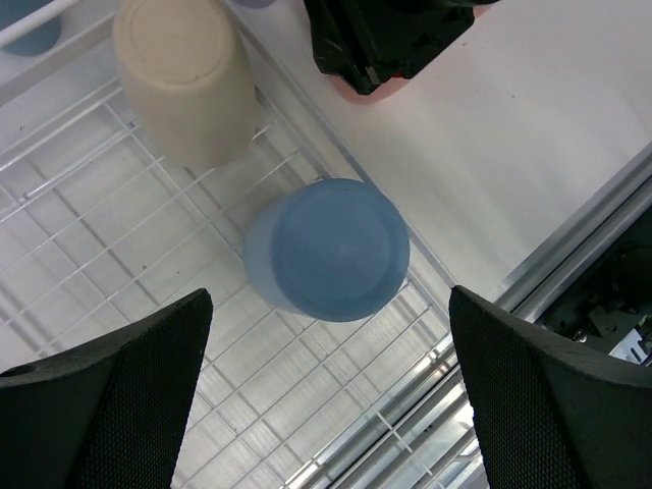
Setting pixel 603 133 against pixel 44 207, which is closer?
pixel 44 207

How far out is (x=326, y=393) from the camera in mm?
335

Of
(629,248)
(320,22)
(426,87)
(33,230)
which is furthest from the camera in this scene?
(629,248)

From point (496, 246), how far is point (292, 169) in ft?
0.654

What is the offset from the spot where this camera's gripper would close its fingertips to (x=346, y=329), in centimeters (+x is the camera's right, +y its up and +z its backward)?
(1.5, -5.2, -19.0)

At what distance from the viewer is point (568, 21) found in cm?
39.1

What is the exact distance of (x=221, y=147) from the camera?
24.2cm

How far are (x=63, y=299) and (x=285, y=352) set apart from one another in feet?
0.572

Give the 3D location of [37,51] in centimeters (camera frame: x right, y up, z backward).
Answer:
(-22.1, 14.7, -29.7)

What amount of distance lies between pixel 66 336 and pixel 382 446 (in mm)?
269

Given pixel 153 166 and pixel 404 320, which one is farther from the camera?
pixel 404 320

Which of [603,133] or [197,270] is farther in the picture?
[603,133]

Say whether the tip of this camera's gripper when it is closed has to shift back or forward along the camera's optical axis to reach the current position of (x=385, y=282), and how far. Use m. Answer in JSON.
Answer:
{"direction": "forward", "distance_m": 0.018}

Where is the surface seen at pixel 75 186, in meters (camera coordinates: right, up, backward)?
(-0.196, 0.046, -0.303)

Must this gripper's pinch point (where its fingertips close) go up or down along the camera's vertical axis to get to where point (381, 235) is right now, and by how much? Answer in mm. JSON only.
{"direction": "up", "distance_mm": 23}

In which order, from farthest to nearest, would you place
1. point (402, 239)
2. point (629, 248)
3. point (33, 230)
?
point (629, 248)
point (33, 230)
point (402, 239)

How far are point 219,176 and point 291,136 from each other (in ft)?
0.227

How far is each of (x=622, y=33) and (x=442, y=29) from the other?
0.352 meters

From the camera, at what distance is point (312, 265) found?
0.162 meters

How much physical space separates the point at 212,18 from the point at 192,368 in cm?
15.1

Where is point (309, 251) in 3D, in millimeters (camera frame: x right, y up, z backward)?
(-9, -2, -162)

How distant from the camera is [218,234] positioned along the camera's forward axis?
0.321 m

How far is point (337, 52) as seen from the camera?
0.220 meters

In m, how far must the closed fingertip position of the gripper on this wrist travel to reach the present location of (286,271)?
0.022

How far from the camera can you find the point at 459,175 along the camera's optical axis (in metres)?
0.364

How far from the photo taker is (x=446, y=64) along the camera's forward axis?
36.5 cm

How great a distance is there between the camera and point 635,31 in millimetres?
407
